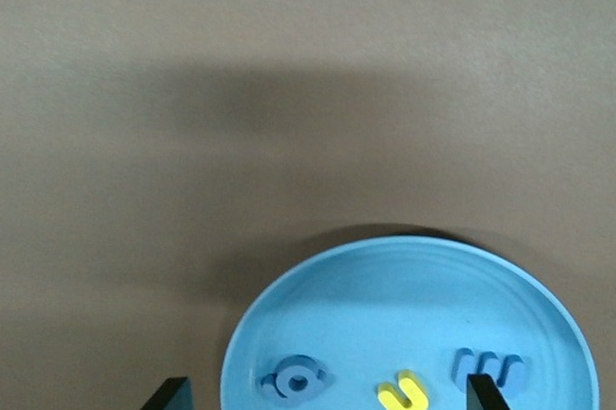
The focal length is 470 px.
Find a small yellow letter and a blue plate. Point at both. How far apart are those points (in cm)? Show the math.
Small yellow letter: at (410, 408), depth ≈ 25.7 cm
Blue plate: at (373, 309), depth ≈ 25.2 cm
Difference across the image ≈ 6.0 cm
Depth difference = 25.7 - 25.2 = 0.5 cm
Distance = sqrt(difference across the image^2 + depth difference^2) = sqrt(6.0^2 + 0.5^2) = 6.0 cm
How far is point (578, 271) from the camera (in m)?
0.242
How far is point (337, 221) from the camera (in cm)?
24.4
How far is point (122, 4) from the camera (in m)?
0.222
